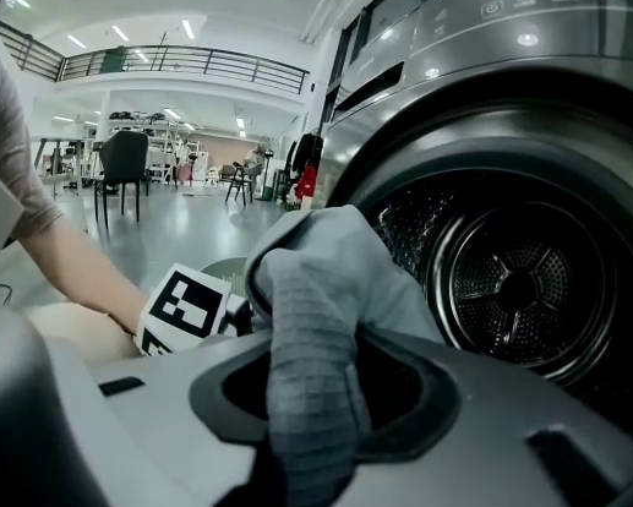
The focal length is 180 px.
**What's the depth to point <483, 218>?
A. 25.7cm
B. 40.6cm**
B.

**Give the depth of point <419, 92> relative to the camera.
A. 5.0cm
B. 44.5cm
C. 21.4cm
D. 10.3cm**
D.

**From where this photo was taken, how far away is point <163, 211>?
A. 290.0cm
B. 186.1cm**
B.

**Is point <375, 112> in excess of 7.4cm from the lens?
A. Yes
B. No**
A.

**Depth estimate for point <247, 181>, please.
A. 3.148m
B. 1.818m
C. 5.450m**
A.

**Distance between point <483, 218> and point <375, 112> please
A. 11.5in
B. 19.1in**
B.

